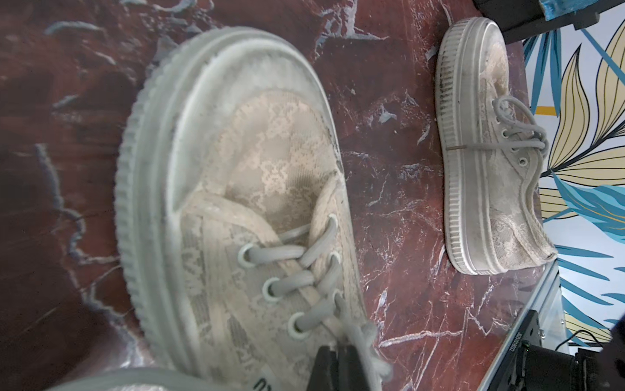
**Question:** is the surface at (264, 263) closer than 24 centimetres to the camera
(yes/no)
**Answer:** yes

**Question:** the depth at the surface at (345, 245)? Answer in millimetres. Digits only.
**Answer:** 140

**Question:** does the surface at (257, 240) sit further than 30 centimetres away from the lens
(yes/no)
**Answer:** no

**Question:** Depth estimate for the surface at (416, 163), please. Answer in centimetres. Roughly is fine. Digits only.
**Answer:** 27

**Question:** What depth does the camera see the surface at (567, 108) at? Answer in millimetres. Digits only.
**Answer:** 524

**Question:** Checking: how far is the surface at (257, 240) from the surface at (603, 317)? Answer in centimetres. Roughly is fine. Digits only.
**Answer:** 80

